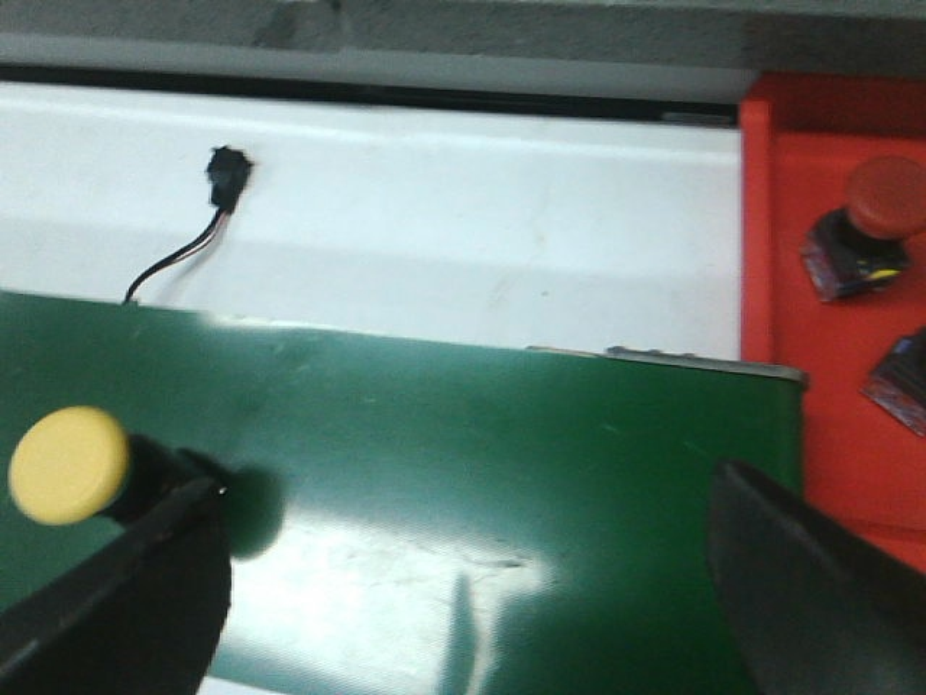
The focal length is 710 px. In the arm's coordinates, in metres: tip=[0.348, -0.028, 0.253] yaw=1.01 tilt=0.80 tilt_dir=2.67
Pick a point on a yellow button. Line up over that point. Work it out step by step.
Yellow button: at (68, 466)
Going straight down, the gripper lands at: (518, 605)
Error right in the picture ≈ -0.126 m
Error up in the picture ≈ 0.034 m
Picture right, in the arm's axes = (cos(yaw), sin(yaw)) = (cos(1.01), sin(1.01)) = (0.532, 0.847)
Picture up, in the arm's axes = (-sin(yaw), cos(yaw)) = (-0.847, 0.532)
Move = error right × picture right + error up × picture up = -0.126 × (0.532, 0.847) + 0.034 × (-0.847, 0.532) = (-0.096, -0.089) m
Goal = tip + move = (0.348, -0.028) + (-0.096, -0.089) = (0.252, -0.117) m
Distance to move = √((-0.096)² + (-0.089)²) = 0.131 m
Already lined up (within 0.02 m)? 0.131 ≥ 0.02, so no
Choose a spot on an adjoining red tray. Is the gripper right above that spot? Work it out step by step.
Adjoining red tray: at (812, 126)
Going straight down, the gripper lands at: (518, 605)
Error right in the picture ≈ 0.169 m
Error up in the picture ≈ 0.243 m
Picture right, in the arm's axes = (cos(yaw), sin(yaw)) = (cos(1.01), sin(1.01)) = (0.532, 0.847)
Picture up, in the arm's axes = (-sin(yaw), cos(yaw)) = (-0.847, 0.532)
Move = error right × picture right + error up × picture up = 0.169 × (0.532, 0.847) + 0.243 × (-0.847, 0.532) = (-0.116, 0.272) m
Goal = tip + move = (0.348, -0.028) + (-0.116, 0.272) = (0.232, 0.244) m
Distance to move = √((-0.116)² + 0.272²) = 0.296 m
Lined up (within 0.02 m)? 0.296 ≥ 0.02, so no
